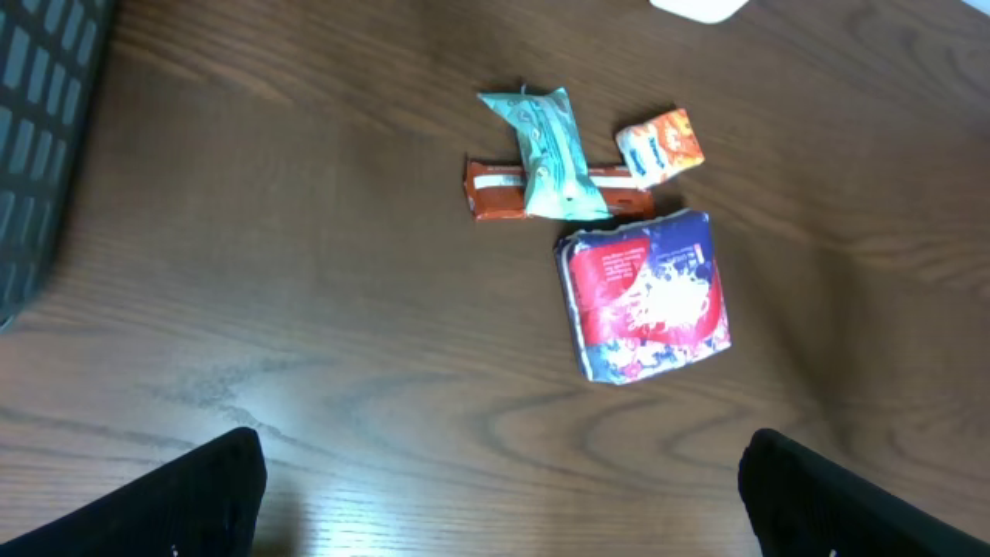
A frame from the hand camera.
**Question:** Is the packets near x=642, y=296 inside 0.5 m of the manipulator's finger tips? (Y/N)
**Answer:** Y.

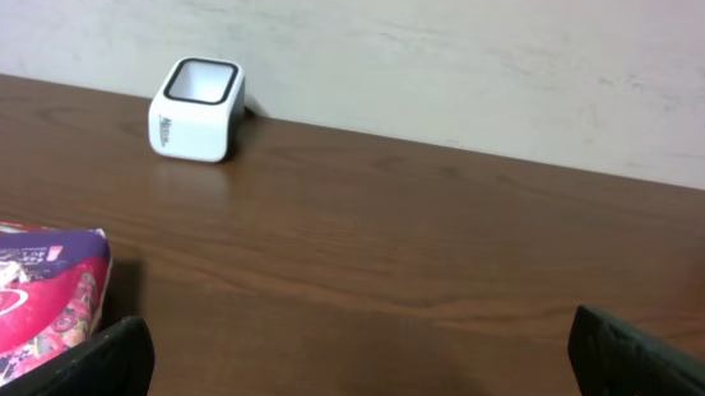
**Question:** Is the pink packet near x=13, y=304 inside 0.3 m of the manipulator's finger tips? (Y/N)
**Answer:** Y.

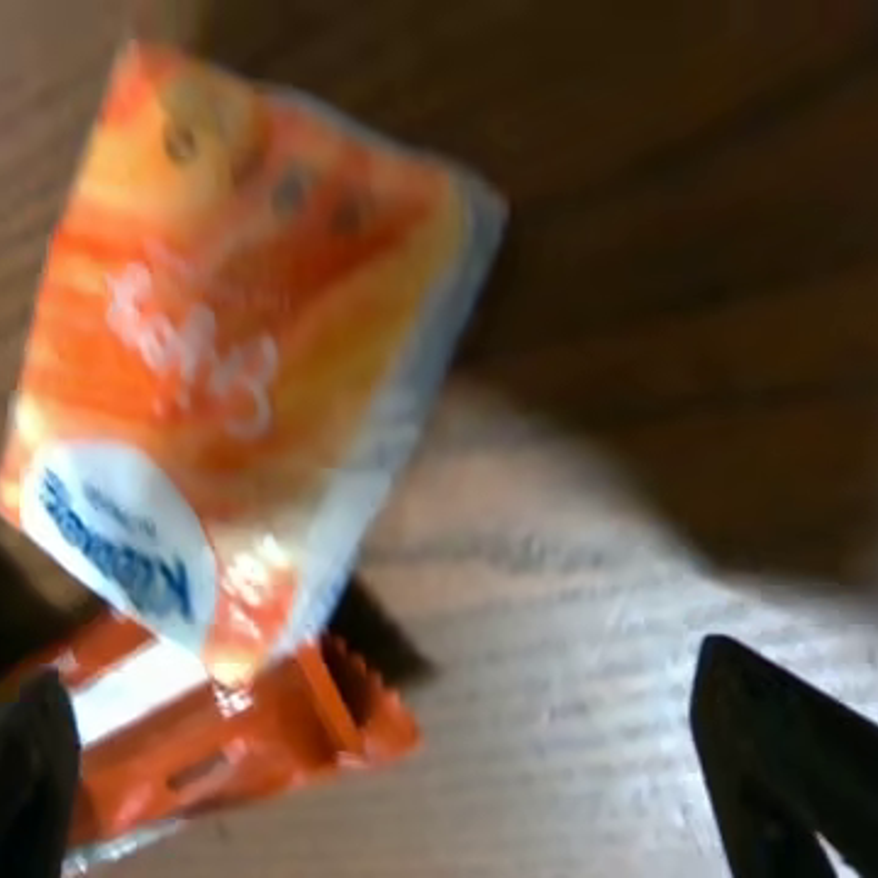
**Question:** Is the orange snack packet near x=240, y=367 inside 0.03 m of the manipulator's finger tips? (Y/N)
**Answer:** N.

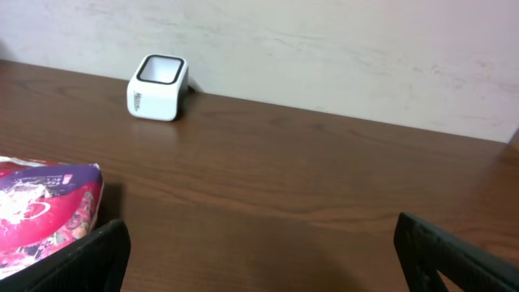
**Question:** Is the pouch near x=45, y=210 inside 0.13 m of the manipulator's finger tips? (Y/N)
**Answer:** N.

